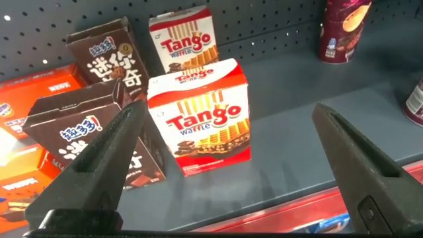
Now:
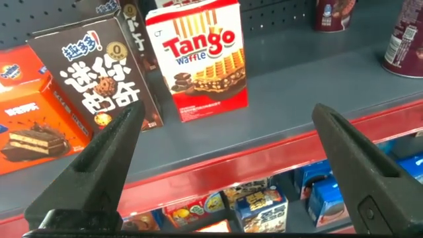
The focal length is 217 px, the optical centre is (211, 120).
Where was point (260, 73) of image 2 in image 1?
[262, 114]
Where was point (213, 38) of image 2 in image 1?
[219, 112]
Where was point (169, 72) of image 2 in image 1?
[172, 141]
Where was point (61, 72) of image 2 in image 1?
[60, 150]
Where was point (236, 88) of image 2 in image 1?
[240, 148]
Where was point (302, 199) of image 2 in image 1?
hidden
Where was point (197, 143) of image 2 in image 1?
[201, 204]
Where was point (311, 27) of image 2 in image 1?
[315, 54]
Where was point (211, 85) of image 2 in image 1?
[215, 148]
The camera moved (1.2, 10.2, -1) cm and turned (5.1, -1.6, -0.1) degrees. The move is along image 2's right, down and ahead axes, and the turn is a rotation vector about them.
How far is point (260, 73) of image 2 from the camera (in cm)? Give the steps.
Same point in image 1: (262, 114)
Lens distortion: small
With the camera's turn undone = (262, 114) rotated by (-5.1, 1.6, 0.1) degrees = (269, 133)
Parallax in y = 133 − 73 = 60 px
Pixels from centre = 133 − 120 = 13 px
Depth = (focal length × move down − pixels from centre × move ahead) ÷ parallax = (217 × 10.2 − 13 × (-1)) ÷ 60 = (2213.4 − (-13)) ÷ 60 = 2226.4 ÷ 60 = 37.1 cm
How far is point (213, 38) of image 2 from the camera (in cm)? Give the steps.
Same point in image 1: (219, 112)
Lens distortion: small
With the camera's turn undone = (219, 112) rotated by (-5.1, 1.6, 0.1) degrees = (225, 131)
Parallax in y = 131 − 38 = 93 px
Pixels from centre = 131 − 120 = 11 px
Depth = (focal length × move down − pixels from centre × move ahead) ÷ parallax = (217 × 10.2 − 11 × (-1)) ÷ 93 = (2213.4 − (-11)) ÷ 93 = 2224.4 ÷ 93 = 23.9 cm
